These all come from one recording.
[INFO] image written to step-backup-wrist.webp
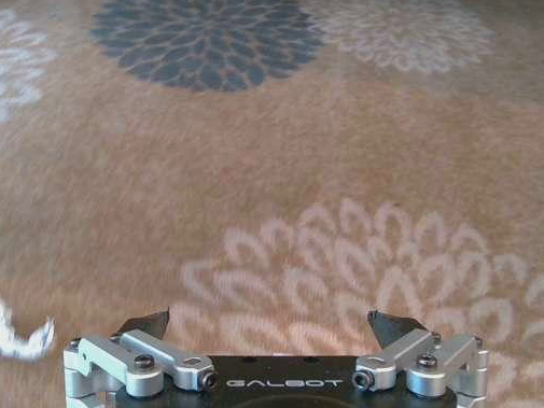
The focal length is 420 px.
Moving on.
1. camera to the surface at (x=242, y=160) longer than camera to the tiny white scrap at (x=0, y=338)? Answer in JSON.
{"value": true}
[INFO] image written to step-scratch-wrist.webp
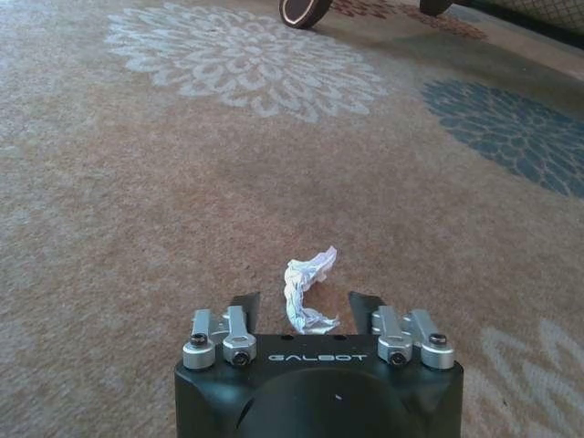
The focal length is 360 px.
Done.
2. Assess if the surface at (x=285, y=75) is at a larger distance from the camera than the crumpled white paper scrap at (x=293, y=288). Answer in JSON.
{"value": true}
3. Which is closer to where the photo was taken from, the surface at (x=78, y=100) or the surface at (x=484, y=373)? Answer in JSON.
{"value": "surface at (x=484, y=373)"}
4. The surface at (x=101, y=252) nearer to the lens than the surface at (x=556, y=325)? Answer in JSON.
{"value": true}
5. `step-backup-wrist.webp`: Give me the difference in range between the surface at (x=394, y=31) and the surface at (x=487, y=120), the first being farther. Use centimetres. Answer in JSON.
{"value_cm": 12.6}
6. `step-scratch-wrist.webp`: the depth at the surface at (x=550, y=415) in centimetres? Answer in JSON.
{"value_cm": 23.1}
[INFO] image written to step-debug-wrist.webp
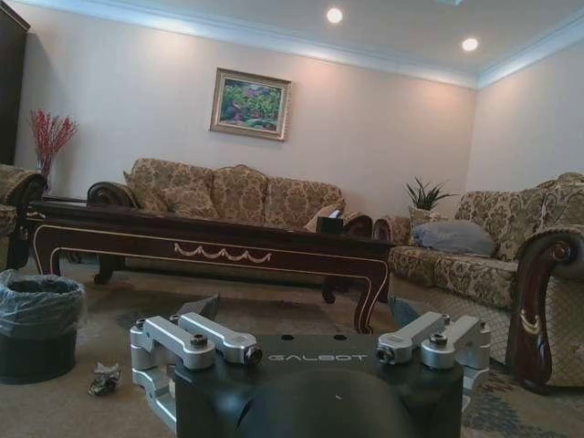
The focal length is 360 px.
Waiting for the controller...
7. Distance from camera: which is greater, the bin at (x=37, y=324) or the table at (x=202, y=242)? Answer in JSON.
{"value": "table"}
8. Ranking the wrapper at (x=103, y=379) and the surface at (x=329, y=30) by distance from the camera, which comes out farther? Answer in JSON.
{"value": "surface at (x=329, y=30)"}
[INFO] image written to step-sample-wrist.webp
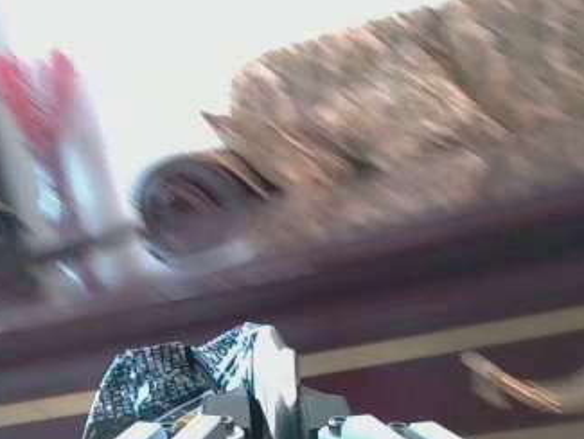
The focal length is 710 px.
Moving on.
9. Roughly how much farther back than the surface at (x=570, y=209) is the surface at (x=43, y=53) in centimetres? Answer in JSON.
{"value_cm": 226.2}
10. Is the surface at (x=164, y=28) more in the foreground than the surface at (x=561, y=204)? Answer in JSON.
{"value": false}
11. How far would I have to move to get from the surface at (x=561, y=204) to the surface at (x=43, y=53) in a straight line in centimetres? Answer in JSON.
{"value_cm": 262.6}
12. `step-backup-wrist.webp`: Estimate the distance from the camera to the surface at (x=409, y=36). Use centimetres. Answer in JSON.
{"value_cm": 73.7}
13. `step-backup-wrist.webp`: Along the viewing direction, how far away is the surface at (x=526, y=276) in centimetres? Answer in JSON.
{"value_cm": 44.4}
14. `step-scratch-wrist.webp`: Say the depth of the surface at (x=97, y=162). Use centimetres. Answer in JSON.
{"value_cm": 31.3}
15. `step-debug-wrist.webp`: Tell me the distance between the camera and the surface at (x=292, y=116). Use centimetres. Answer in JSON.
{"value_cm": 363.2}
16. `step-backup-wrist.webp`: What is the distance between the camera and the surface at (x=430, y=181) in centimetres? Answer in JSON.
{"value_cm": 52.4}
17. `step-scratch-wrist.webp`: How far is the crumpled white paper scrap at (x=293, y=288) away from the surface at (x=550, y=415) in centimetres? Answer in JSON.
{"value_cm": 18.6}
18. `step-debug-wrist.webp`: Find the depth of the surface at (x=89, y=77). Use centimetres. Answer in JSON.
{"value_cm": 332.5}
